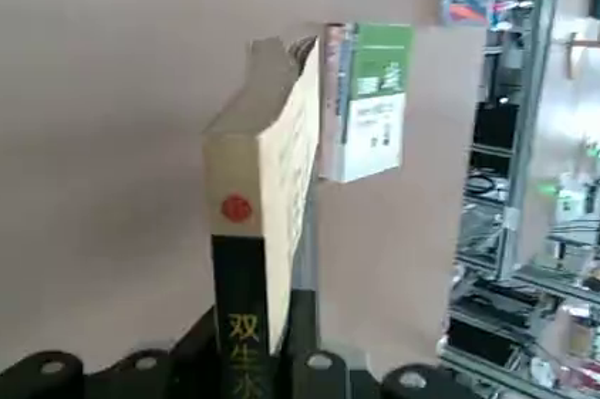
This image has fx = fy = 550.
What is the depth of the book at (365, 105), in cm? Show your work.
Real size ≈ 23.8 cm
Edge pixels: (362, 178), (369, 25)
Apparent size = sqrt((369 - 362)^2 + (178 - 25)^2) = 153 px
Distance from the camera = focal length * real size / apparent size = 550 * 23.8 / 153 = 85.6 cm
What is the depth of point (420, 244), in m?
1.237
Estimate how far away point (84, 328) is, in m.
0.551
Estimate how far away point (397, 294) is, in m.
1.183
